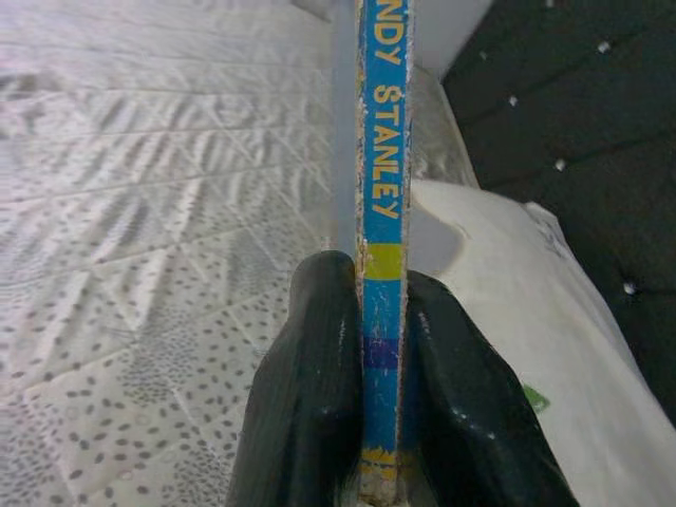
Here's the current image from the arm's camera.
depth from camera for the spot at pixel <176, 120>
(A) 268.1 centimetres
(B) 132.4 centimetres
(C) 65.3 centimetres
(C)
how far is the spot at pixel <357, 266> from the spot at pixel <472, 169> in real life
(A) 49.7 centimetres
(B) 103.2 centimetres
(B)
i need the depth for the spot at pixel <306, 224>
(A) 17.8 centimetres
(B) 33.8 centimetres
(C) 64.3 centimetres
(C)
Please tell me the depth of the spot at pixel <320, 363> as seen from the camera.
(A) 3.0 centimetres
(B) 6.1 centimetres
(B)
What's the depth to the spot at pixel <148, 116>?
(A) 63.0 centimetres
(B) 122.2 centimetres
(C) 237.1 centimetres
(A)
